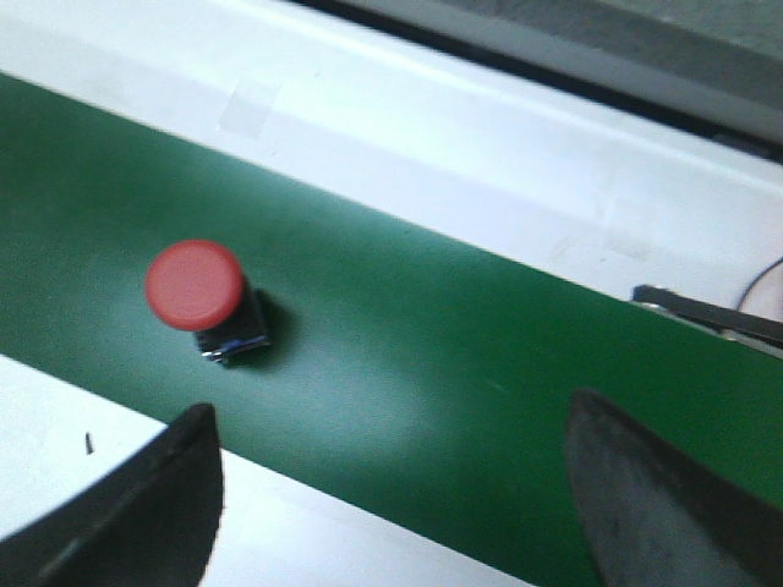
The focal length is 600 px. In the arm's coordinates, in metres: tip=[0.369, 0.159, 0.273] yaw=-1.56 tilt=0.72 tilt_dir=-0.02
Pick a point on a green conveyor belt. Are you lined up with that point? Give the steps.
Green conveyor belt: at (420, 373)
Where the gripper would land if it went straight down: (392, 479)
Gap right in the picture ≈ 0.015 m
Gap up in the picture ≈ 0.050 m
Picture right, in the arm's axes = (cos(yaw), sin(yaw)) = (cos(-1.56), sin(-1.56)) = (0.011, -1.000)
Picture up, in the arm's axes = (-sin(yaw), cos(yaw)) = (1.000, 0.011)
Move = gap right × picture right + gap up × picture up = 0.015 × (0.011, -1.000) + 0.050 × (1.000, 0.011) = (0.050, -0.014) m
New position = tip + move = (0.369, 0.159) + (0.050, -0.014) = (0.419, 0.145) m
Length of the move = √(0.050² + (-0.014)²) = 0.052 m
Lined up (within 0.02 m)? 0.052 ≥ 0.02, so no
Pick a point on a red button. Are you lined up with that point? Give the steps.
Red button: at (193, 284)
Where the gripper would land if it went straight down: (392, 479)
Gap right in the picture ≈ -0.072 m
Gap up in the picture ≈ 0.067 m
Picture right, in the arm's axes = (cos(yaw), sin(yaw)) = (cos(-1.56), sin(-1.56)) = (0.011, -1.000)
Picture up, in the arm's axes = (-sin(yaw), cos(yaw)) = (1.000, 0.011)
Move = gap right × picture right + gap up × picture up = -0.072 × (0.011, -1.000) + 0.067 × (1.000, 0.011) = (0.066, 0.073) m
New position = tip + move = (0.369, 0.159) + (0.066, 0.073) = (0.435, 0.232) m
Length of the move = √(0.066² + 0.073²) = 0.098 m
Lined up (within 0.02 m)? 0.098 ≥ 0.02, so no
